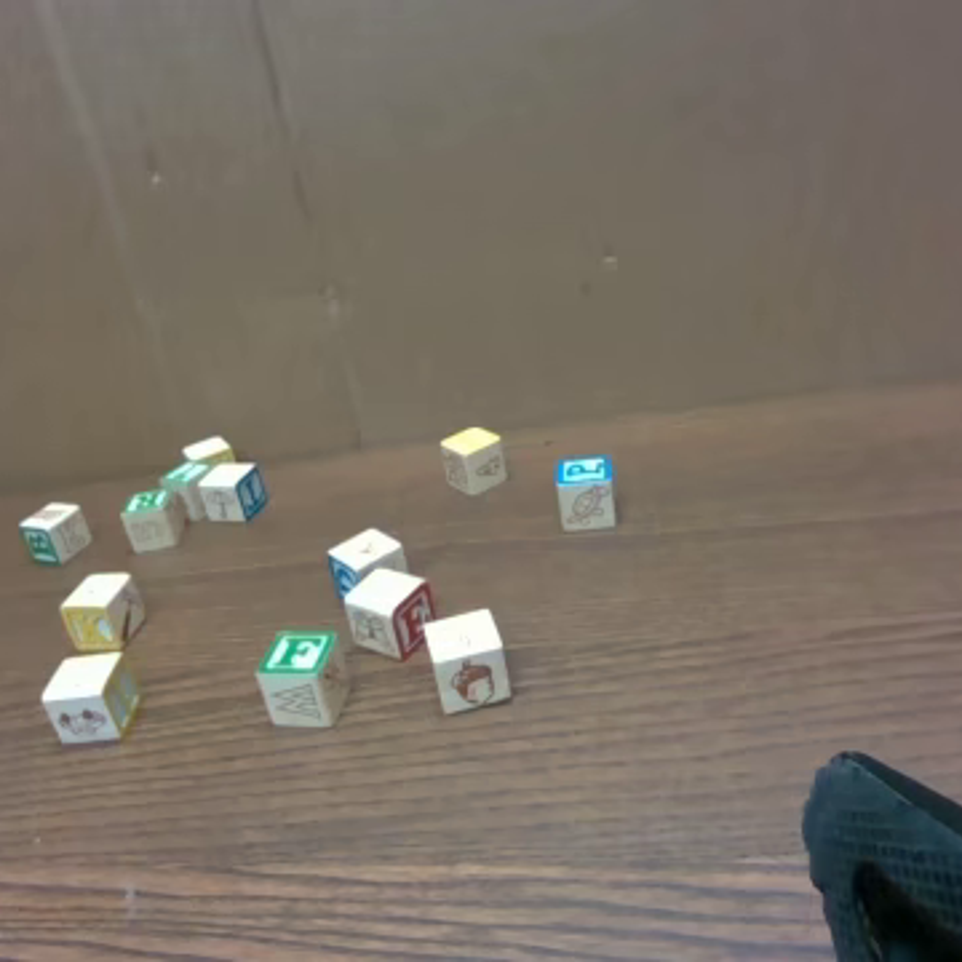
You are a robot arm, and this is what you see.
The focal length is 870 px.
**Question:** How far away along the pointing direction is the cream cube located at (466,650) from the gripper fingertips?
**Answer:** About 23.3 cm.

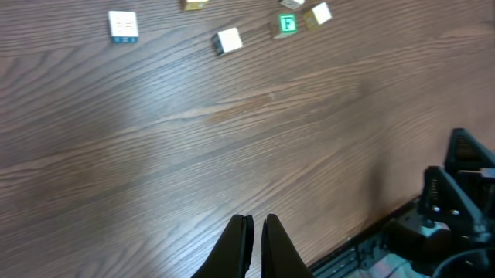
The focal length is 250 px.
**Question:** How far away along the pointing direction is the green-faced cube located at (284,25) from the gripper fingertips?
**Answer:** About 37.4 cm.

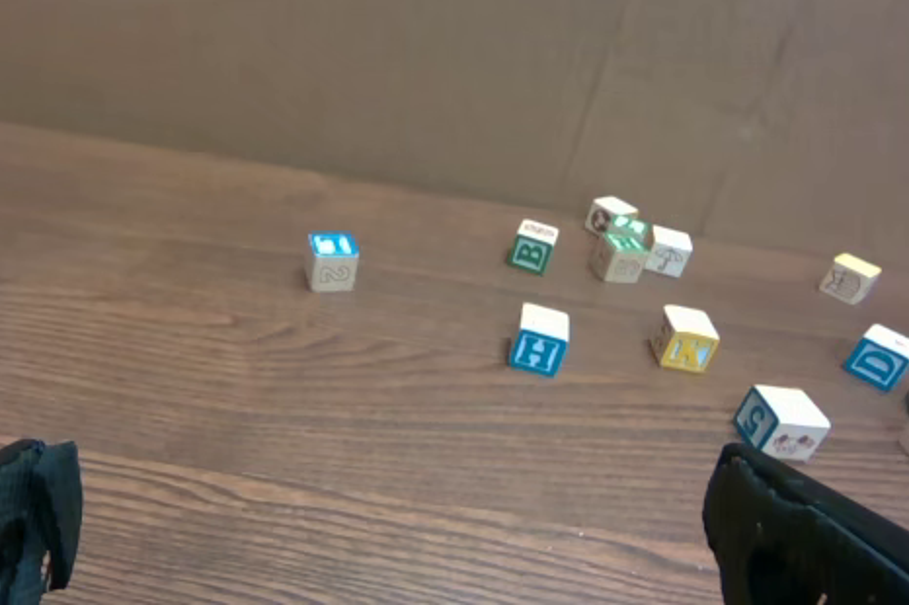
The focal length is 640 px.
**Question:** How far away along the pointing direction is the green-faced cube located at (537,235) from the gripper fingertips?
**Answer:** About 38.6 cm.

